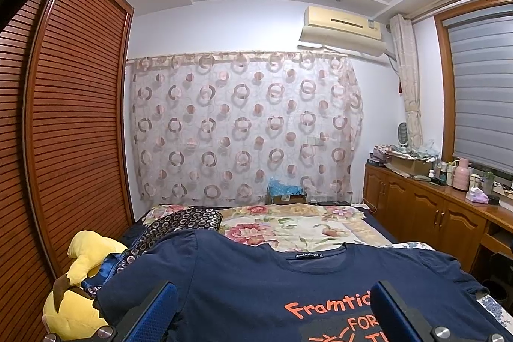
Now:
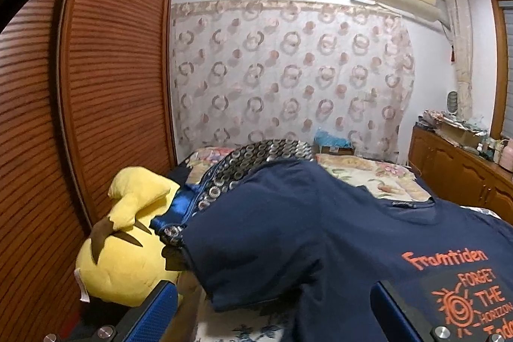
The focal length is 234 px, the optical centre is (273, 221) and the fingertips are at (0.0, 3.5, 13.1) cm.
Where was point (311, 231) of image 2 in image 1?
[182, 293]
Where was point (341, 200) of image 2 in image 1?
[229, 261]
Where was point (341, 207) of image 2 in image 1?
[225, 268]
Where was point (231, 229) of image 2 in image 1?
[127, 290]
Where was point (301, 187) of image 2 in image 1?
[186, 255]
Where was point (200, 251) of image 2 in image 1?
[107, 305]
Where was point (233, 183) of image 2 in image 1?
[145, 252]
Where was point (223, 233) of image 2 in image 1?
[122, 293]
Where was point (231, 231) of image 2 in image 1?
[127, 292]
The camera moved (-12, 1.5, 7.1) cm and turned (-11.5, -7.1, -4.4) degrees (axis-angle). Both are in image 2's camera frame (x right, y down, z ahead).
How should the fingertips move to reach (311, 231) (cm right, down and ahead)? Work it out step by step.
Match in image 1: (182, 293)
Lens distortion: too large to triangulate
Depth by eye ≈ 21.4 cm
Right of the camera = (x − centre x) × depth / focal length = (311 − 273) × 21.4 / 234 = 3.5 cm
Down from the camera = (y − centre y) × depth / focal length = (231 − 221) × 21.4 / 234 = 0.9 cm
From the fingertips = (right, down, depth) − fingertips = (3.5, 0.9, 21.4) − (0.0, 3.5, 13.1) = (3.5, -2.6, 8.3) cm
Would the fingertips close on that exact spot? no
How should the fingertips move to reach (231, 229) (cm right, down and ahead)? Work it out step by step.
Match in image 1: (127, 290)
Lens distortion: too large to triangulate
Depth by eye ≈ 20.5 cm
Right of the camera = (x − centre x) × depth / focal length = (231 − 273) × 20.5 / 234 = -3.7 cm
Down from the camera = (y − centre y) × depth / focal length = (229 − 221) × 20.5 / 234 = 0.7 cm
From the fingertips = (right, down, depth) − fingertips = (-3.7, 0.7, 20.5) − (0.0, 3.5, 13.1) = (-3.7, -2.8, 7.4) cm
Would the fingertips close on that exact spot? no
